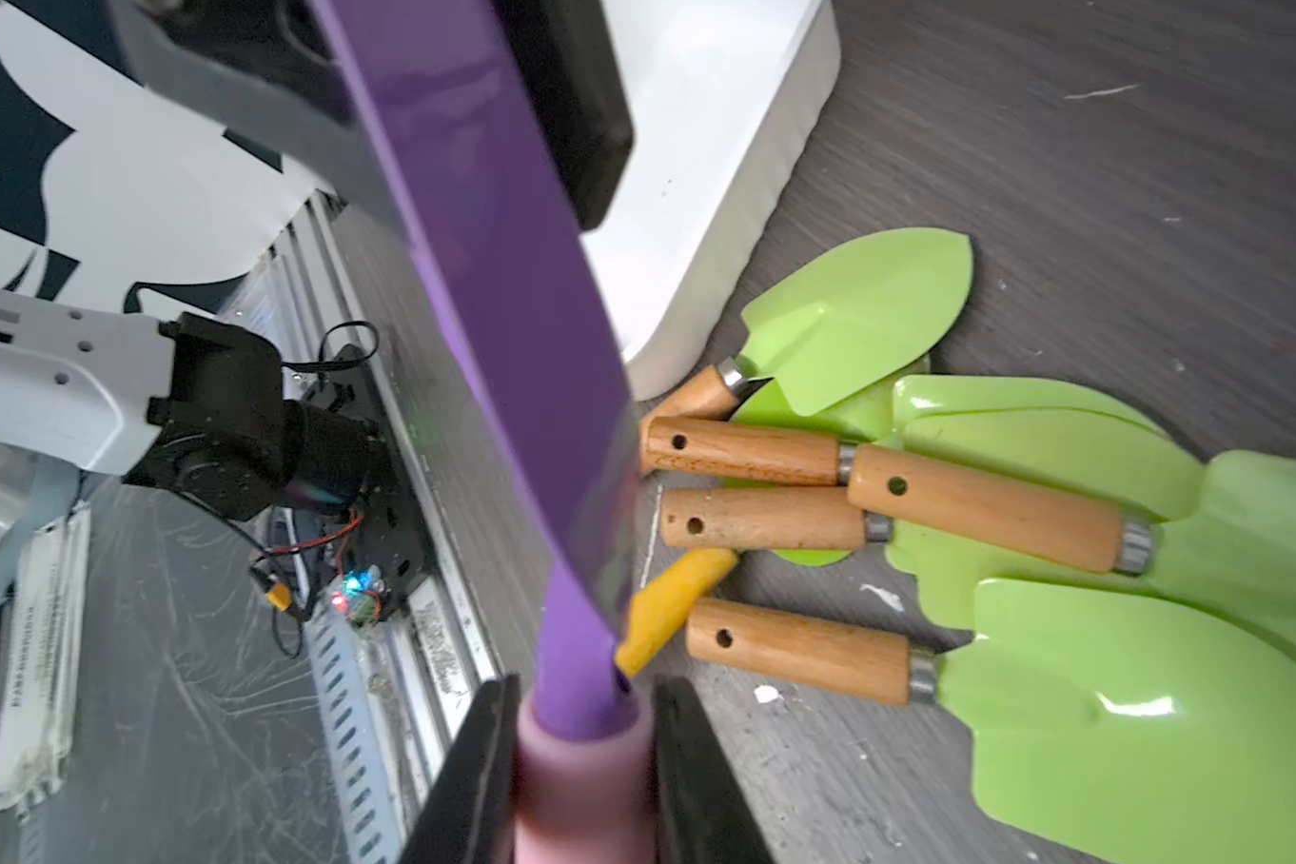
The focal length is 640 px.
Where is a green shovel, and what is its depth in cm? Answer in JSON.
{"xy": [1167, 747], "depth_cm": 19.0}
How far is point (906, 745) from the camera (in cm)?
23.1
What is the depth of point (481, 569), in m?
0.368
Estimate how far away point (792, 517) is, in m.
0.247
